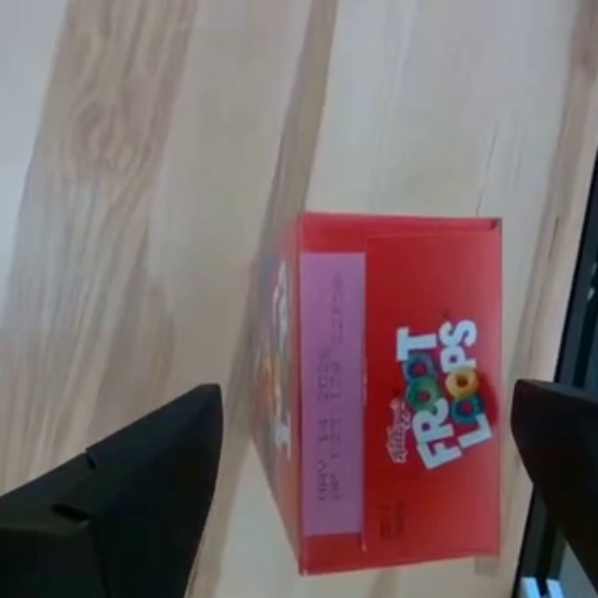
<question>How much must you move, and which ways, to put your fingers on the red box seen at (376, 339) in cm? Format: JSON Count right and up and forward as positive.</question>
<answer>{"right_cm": 0.2, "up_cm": 1.4, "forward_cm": 0.4}</answer>
